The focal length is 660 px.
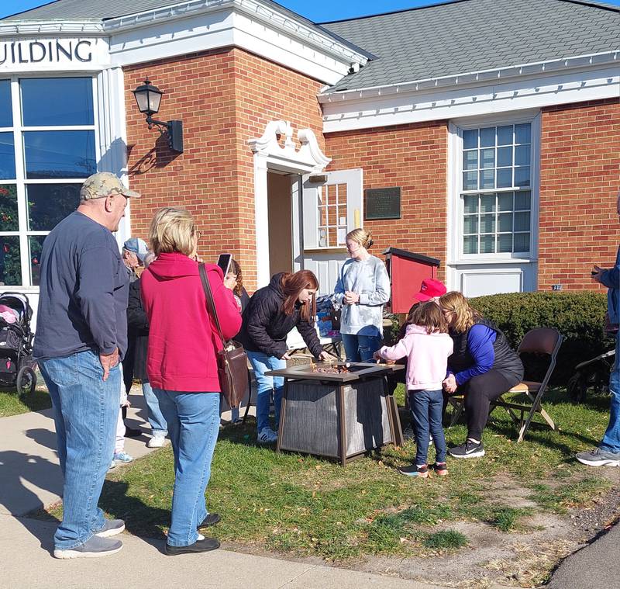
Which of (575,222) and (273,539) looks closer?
(273,539)

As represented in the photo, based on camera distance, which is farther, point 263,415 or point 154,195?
point 154,195

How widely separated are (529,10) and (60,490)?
37.4 ft

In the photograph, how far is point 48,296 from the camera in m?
3.64

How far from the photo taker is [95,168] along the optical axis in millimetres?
10180

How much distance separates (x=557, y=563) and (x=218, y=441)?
333 centimetres

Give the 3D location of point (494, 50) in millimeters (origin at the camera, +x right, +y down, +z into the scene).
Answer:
(3006, -3970, 10711)

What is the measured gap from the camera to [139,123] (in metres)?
9.78

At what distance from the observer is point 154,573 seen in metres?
3.52

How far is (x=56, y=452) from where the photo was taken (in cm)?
594

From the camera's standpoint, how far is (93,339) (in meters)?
3.66

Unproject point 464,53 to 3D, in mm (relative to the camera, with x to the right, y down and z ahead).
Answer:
(2578, -4006, 10984)

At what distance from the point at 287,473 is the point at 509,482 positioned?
5.50ft

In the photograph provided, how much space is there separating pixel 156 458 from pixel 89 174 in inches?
234

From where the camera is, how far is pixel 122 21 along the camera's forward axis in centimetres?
959

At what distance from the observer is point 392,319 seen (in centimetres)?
1005

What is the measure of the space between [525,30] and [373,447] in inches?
341

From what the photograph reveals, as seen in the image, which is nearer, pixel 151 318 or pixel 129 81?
pixel 151 318

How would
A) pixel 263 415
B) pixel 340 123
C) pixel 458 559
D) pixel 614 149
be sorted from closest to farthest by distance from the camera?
pixel 458 559 < pixel 263 415 < pixel 614 149 < pixel 340 123

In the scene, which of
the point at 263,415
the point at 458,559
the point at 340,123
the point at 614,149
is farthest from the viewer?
the point at 340,123

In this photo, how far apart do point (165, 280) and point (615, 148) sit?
7879 mm

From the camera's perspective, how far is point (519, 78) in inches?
384

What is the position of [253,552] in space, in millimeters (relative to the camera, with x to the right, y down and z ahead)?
(-327, 1482, 3783)
